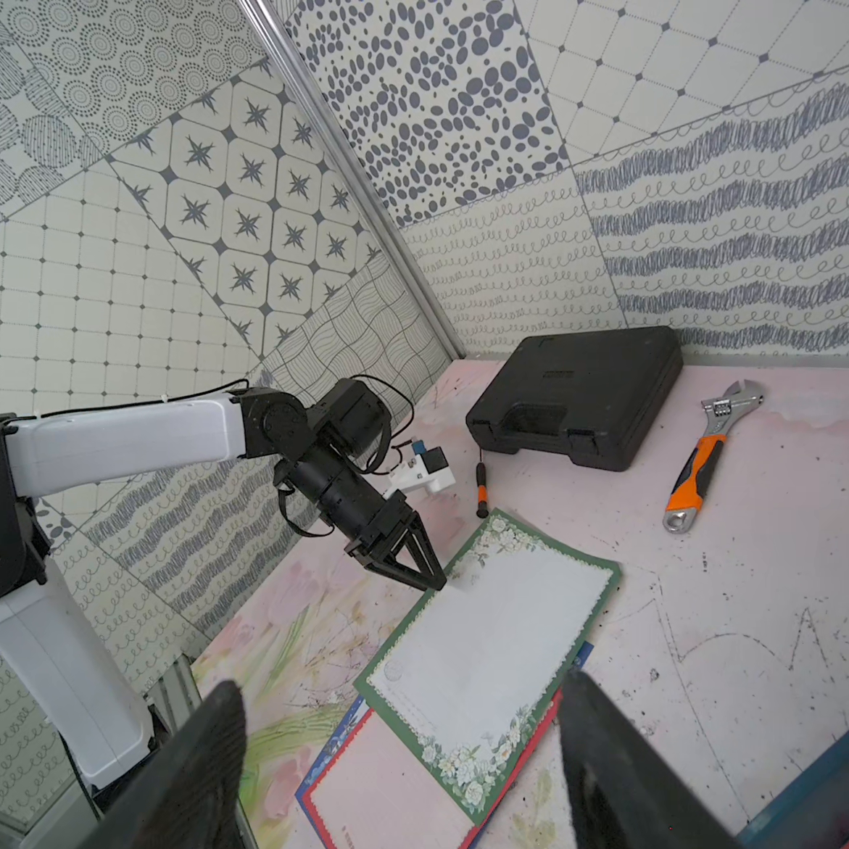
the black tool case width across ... 22.4 centimetres
